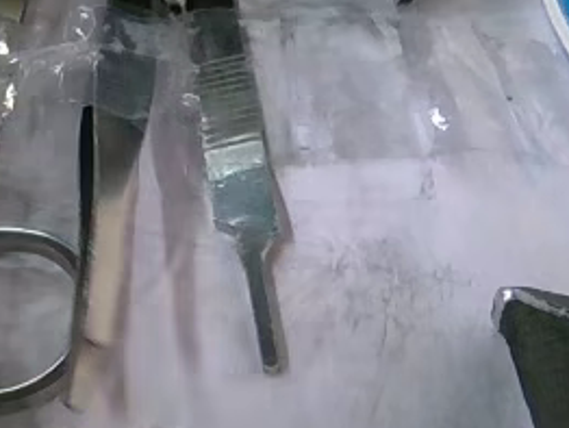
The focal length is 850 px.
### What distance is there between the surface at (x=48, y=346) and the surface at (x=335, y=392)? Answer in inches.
1.3 inches.

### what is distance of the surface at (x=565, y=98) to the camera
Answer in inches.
5.2 inches.

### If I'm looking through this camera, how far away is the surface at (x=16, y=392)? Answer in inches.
3.5 inches.

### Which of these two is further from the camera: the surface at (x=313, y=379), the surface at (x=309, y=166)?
The surface at (x=309, y=166).

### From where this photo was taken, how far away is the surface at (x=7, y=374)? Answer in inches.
3.6 inches.

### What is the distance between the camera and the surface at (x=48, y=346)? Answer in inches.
3.7 inches.

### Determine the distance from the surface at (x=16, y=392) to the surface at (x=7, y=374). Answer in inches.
0.1 inches.

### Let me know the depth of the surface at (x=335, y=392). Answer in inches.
3.8 inches.

